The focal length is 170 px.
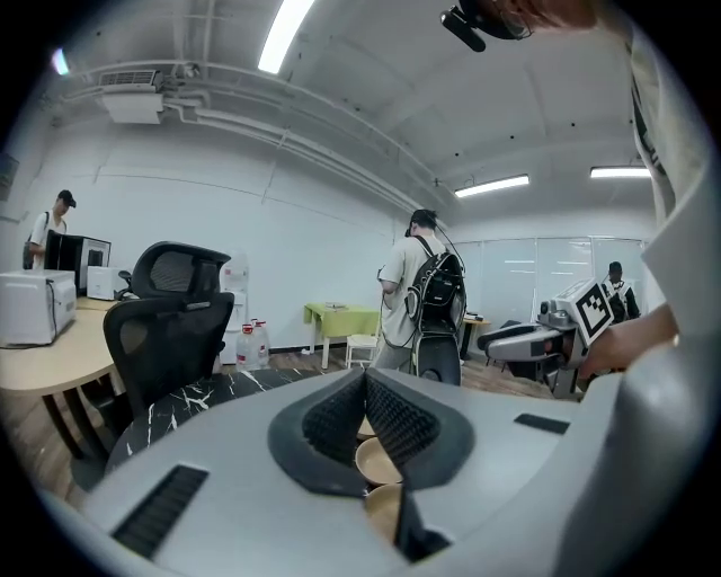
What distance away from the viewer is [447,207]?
3.810 metres

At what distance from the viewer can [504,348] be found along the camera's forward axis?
6.82 inches

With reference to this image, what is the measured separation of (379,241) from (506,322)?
2.909 meters

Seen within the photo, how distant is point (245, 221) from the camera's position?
1799 millimetres

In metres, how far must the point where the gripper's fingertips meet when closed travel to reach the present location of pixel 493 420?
0.080

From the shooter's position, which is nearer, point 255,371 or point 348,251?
point 255,371

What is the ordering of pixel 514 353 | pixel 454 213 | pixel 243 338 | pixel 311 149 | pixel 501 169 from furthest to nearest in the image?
pixel 454 213 > pixel 501 169 > pixel 311 149 > pixel 243 338 > pixel 514 353

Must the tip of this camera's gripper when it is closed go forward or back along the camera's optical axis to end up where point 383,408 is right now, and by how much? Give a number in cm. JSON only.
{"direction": "back", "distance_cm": 3.2}

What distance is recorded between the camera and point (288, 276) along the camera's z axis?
86.36 inches

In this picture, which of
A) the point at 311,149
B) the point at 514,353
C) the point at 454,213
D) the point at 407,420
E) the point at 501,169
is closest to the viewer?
the point at 407,420

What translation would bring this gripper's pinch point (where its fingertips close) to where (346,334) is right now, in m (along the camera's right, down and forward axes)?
(-0.200, 0.519, 1.959)

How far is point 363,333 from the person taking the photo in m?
2.235

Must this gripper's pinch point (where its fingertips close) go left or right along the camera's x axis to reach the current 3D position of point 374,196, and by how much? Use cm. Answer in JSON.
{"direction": "right", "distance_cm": 23.4}

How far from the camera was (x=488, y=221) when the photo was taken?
3.052 meters

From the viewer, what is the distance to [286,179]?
205.0cm

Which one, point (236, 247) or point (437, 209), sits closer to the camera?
point (236, 247)

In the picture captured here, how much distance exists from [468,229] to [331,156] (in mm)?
3248

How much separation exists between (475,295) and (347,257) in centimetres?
273.9

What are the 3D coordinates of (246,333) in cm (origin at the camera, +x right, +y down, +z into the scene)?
(-119.0, 46.1, 152.5)

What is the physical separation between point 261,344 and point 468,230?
4410 millimetres

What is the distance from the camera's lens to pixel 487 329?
2899mm

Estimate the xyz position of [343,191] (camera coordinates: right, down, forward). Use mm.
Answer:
(-312, -1622, 2594)

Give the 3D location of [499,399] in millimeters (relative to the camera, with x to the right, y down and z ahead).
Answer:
(54, 44, 49)

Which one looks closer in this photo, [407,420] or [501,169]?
[407,420]

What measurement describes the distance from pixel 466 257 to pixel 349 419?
4139mm

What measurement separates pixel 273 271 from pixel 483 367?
352.5cm

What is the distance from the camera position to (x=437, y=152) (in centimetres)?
260.1
